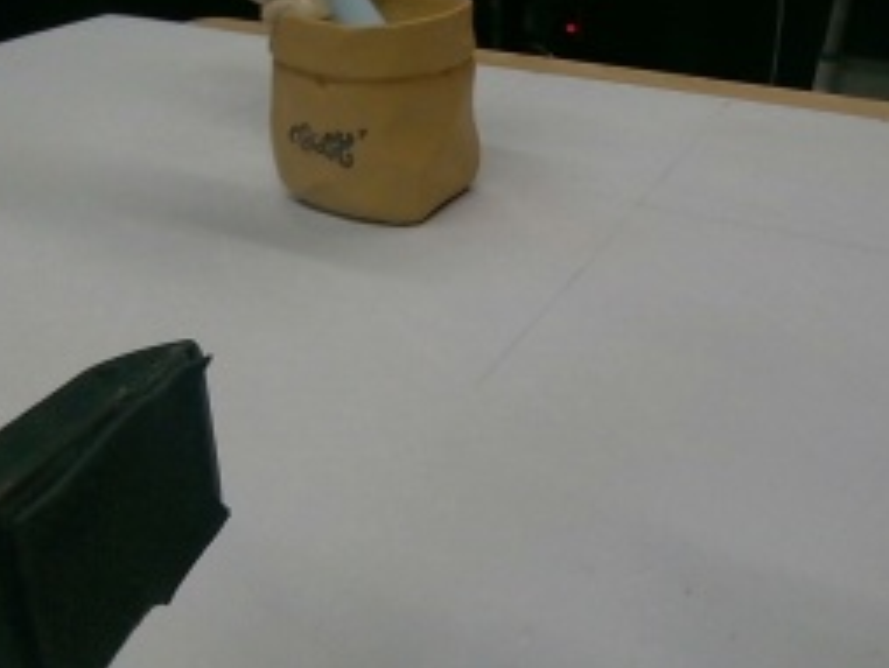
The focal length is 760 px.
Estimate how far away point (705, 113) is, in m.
0.411
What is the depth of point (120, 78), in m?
0.473
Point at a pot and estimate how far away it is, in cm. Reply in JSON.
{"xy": [372, 99], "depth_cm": 27.5}
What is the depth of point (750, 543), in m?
0.174
